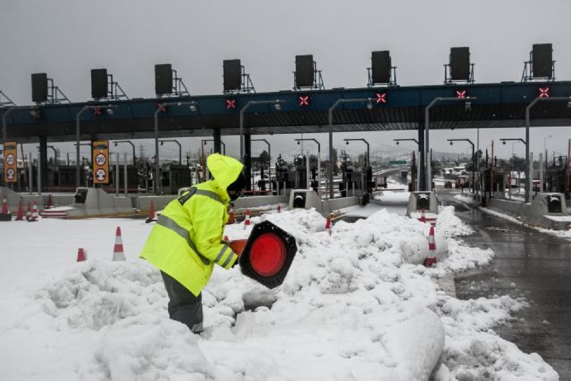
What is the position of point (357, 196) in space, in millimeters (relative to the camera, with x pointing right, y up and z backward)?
(5244, -475, -40031)

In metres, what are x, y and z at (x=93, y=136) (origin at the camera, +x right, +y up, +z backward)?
(-16.27, 4.53, -46.22)

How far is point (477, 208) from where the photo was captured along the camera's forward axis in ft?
123

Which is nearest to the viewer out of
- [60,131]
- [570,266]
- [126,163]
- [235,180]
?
[235,180]

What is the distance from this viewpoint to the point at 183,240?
4648 millimetres

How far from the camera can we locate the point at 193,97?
114 ft

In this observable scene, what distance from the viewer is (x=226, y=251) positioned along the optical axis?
15.0 feet

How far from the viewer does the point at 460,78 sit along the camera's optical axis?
31734 millimetres

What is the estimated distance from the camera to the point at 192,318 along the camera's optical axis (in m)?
4.94

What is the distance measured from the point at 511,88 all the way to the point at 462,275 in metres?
24.3

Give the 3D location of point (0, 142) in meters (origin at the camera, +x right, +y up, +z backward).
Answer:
(-20.07, 3.36, -38.50)

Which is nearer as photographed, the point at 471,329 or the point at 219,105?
the point at 471,329

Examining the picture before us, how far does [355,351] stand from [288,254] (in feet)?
3.31

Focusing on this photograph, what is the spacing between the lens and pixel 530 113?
117 ft

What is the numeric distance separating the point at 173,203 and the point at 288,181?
125 feet

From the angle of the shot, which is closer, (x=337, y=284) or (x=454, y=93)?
(x=337, y=284)

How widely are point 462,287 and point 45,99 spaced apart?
3418 cm

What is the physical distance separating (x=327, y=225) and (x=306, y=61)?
2183 cm

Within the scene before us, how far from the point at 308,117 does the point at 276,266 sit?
3285cm

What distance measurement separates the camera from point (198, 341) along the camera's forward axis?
4.14 metres

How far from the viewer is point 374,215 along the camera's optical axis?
15453mm

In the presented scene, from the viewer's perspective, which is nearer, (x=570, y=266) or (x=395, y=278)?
(x=395, y=278)

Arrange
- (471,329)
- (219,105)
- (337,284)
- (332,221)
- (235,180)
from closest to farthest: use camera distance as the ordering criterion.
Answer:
(235,180) → (471,329) → (337,284) → (332,221) → (219,105)
